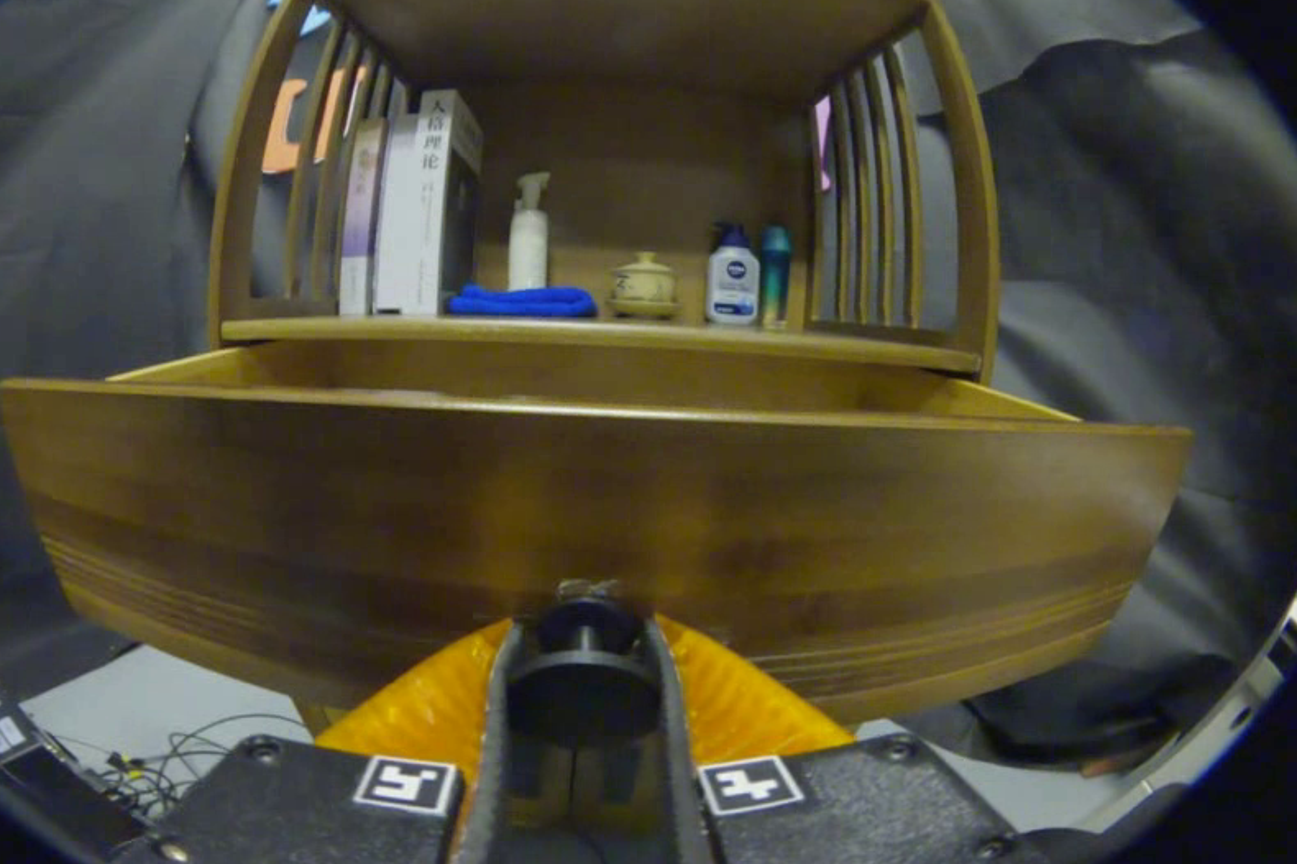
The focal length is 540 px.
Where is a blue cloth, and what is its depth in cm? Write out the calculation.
Location: (537, 303)
Edge pixels: (452, 299), (593, 303)
Size in the image = √((593 - 452)² + (303 - 299)²) = 141 px
Real size ≈ 13.9 cm
Distance = focal length · real size / size in the image = 540 · 13.9 / 141 = 53.2 cm
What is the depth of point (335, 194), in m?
0.453
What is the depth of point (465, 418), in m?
0.134
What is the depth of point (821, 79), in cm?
47.6
